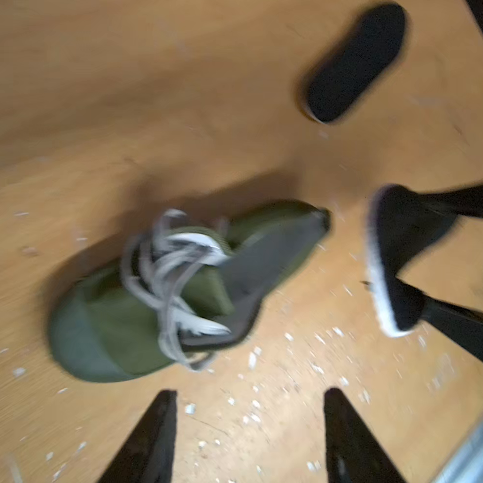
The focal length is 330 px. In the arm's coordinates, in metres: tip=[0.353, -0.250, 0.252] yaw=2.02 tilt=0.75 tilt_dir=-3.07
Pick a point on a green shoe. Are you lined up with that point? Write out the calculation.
Green shoe: at (158, 308)
Spot straight below the gripper: (170, 336)
Gap right in the picture ≈ -0.009 m
Gap up in the picture ≈ 0.019 m
Picture right, in the arm's axes = (cos(yaw), sin(yaw)) = (cos(2.02), sin(2.02)) = (-0.434, 0.901)
Picture up, in the arm's axes = (-sin(yaw), cos(yaw)) = (-0.901, -0.434)
Move = gap right * picture right + gap up * picture up = -0.009 * (-0.434, 0.901) + 0.019 * (-0.901, -0.434) = (-0.013, -0.016) m
Goal = tip + move = (0.353, -0.250) + (-0.013, -0.016) = (0.340, -0.266) m
Length of the move = sqrt((-0.013)^2 + (-0.016)^2) = 0.021 m
Lined up (within 0.02 m)? 0.021 >= 0.02, so no
